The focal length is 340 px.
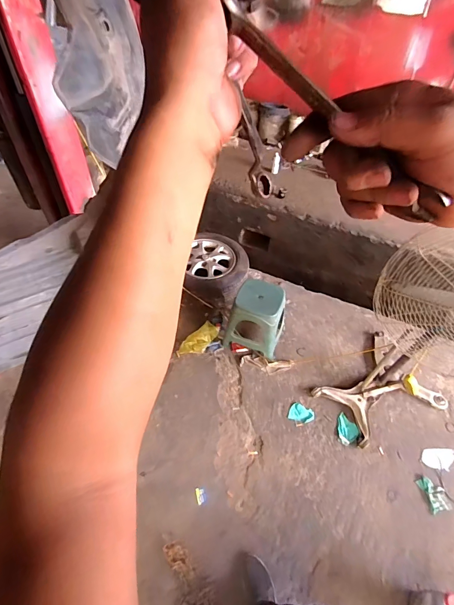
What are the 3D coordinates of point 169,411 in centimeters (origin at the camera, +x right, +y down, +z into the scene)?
(-28.6, 54.5, 168.3)

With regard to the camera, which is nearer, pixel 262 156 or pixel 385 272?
pixel 262 156

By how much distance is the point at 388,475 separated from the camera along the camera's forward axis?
5.055ft

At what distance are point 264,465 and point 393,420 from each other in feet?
2.356

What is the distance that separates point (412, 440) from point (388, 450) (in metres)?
0.158

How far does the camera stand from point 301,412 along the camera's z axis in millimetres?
1707

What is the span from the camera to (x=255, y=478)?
1497 mm

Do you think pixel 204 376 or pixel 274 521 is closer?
pixel 274 521

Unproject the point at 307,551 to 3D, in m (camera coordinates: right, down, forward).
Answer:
(0.324, 1.005, 1.356)

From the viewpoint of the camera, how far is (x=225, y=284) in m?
2.072

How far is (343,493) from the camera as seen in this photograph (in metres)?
1.486

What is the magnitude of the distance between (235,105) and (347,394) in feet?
5.646

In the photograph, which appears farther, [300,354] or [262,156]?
[300,354]

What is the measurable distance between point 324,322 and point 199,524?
1.274m

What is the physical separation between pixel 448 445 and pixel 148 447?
4.788ft

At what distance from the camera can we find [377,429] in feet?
5.492

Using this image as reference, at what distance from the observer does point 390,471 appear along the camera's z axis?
5.092 feet

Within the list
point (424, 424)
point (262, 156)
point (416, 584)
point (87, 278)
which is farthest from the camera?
point (424, 424)

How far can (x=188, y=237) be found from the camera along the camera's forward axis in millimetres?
259

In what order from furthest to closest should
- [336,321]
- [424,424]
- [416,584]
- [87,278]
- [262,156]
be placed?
[336,321]
[424,424]
[416,584]
[262,156]
[87,278]

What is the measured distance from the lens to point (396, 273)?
1.318 m

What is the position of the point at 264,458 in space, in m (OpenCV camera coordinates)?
(0.171, 0.719, 1.556)

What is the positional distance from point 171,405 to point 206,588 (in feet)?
2.432
